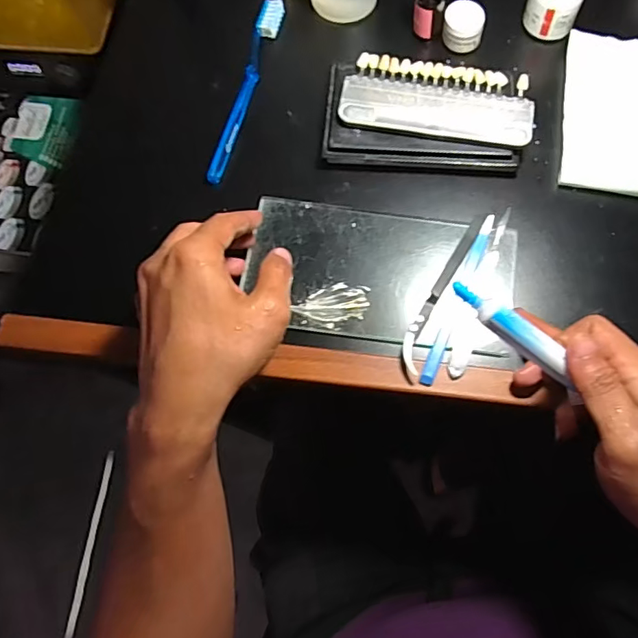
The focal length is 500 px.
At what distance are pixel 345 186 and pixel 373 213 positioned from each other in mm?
35

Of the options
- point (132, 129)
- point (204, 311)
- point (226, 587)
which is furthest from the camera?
point (132, 129)

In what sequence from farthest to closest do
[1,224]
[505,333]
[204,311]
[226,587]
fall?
[1,224] → [226,587] → [204,311] → [505,333]

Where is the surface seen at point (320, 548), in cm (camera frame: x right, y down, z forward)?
(0.6, 25.1, 55.9)

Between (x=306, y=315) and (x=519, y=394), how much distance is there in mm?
160

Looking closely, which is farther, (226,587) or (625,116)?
(625,116)

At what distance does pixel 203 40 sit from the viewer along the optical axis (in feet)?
1.804

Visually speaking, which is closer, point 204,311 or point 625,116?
point 204,311

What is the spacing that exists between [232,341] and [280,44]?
0.311 metres

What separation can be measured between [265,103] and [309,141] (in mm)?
54

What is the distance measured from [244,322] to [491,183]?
0.768ft

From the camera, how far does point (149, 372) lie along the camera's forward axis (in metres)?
0.290

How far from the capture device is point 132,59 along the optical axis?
52.6 centimetres

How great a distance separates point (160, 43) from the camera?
0.535m

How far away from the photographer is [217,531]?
0.326 m

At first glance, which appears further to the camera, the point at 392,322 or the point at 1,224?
the point at 1,224

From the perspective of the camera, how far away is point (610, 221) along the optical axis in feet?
1.193

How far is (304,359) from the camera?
0.361m

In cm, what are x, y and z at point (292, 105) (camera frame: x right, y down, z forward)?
(-1.9, -18.3, 43.6)

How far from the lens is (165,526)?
289 mm

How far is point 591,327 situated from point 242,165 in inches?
11.58

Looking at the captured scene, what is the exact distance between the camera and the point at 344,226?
0.388m

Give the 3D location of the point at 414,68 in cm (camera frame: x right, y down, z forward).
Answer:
(7.9, -20.2, 39.6)
